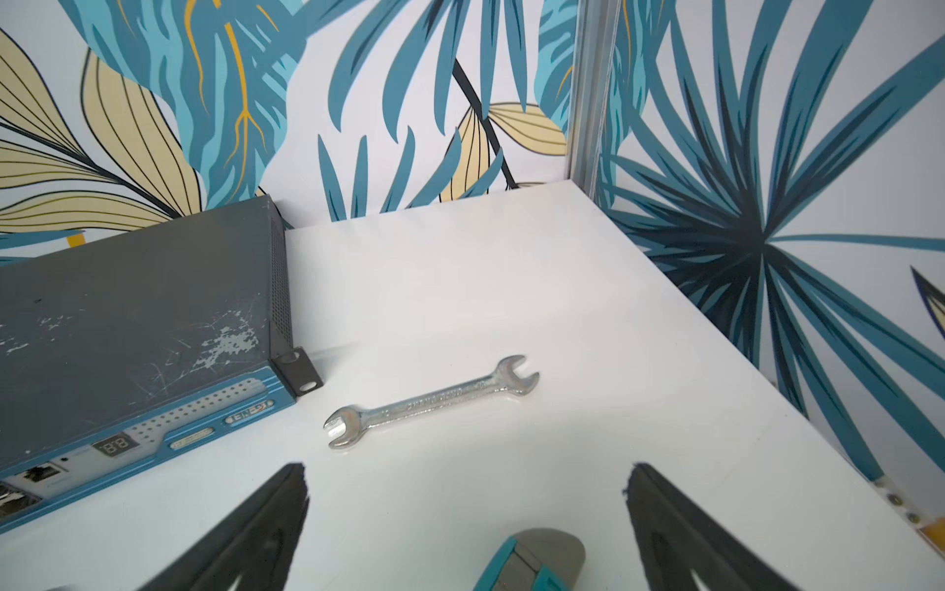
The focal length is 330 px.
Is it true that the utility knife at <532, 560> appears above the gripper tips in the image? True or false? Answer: false
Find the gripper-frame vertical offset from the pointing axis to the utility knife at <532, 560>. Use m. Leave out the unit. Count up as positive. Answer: -0.086
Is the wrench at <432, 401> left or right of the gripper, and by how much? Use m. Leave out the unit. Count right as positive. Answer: -0.025
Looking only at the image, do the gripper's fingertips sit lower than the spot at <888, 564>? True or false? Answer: false
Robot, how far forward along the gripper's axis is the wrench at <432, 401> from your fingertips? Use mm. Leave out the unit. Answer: 118
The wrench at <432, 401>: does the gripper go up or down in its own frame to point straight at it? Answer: down
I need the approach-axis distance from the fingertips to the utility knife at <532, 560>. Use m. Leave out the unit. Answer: 0.024
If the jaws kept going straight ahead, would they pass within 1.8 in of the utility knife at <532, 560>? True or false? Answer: false
